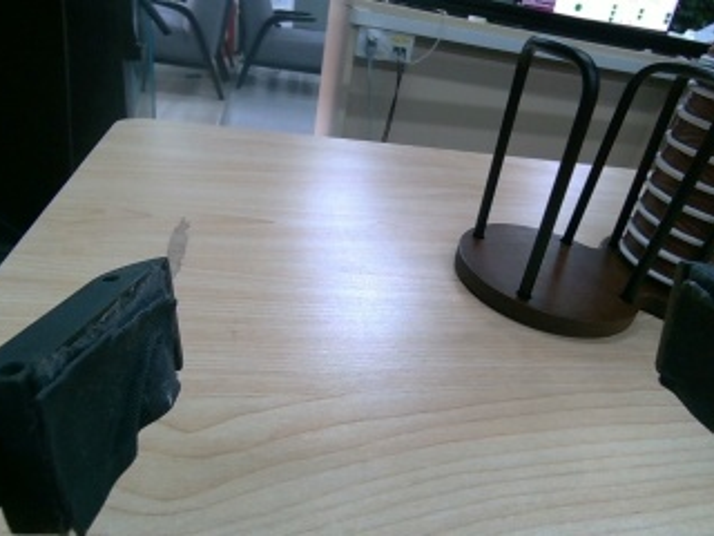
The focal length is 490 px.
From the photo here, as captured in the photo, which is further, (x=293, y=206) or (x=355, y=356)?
(x=293, y=206)

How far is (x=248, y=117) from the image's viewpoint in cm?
277.1

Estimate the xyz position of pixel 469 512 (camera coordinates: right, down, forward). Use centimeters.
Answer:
(3.6, 7.8, 15.4)

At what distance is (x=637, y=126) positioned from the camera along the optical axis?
174.2 centimetres

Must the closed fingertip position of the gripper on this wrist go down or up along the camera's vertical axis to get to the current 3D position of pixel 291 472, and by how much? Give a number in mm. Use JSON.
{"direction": "down", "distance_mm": 59}

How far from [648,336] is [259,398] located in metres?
0.21

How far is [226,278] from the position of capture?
0.810ft

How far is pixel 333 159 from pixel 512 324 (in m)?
0.24

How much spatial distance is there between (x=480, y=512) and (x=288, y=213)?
220 millimetres

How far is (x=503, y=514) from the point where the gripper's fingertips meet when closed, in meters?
0.09

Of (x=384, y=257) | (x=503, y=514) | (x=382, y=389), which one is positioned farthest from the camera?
(x=384, y=257)

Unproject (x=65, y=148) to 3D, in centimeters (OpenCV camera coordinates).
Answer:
(-68.6, -28.2, 115.1)

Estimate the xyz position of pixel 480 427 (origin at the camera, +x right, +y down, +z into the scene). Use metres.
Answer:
(0.048, 0.061, 0.185)

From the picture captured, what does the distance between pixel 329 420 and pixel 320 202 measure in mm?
196

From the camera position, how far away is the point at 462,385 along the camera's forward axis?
20.5 centimetres

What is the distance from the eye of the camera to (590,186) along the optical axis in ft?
0.98

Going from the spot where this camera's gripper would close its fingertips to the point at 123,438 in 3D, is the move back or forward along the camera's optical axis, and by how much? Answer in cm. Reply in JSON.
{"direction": "back", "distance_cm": 4.0}

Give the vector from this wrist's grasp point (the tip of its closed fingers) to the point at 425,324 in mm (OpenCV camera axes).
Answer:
(21, 20, 124)

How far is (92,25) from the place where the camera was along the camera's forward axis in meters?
1.10

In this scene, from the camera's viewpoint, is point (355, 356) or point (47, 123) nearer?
point (355, 356)

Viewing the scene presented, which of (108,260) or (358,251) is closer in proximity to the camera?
(108,260)

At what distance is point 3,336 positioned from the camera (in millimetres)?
190

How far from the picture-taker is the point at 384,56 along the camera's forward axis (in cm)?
144.9

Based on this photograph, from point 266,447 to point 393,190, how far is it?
0.26m

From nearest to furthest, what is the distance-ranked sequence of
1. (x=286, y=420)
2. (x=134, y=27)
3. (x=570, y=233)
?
1. (x=286, y=420)
2. (x=570, y=233)
3. (x=134, y=27)

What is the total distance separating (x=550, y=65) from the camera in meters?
1.56

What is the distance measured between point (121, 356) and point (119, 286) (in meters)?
0.01
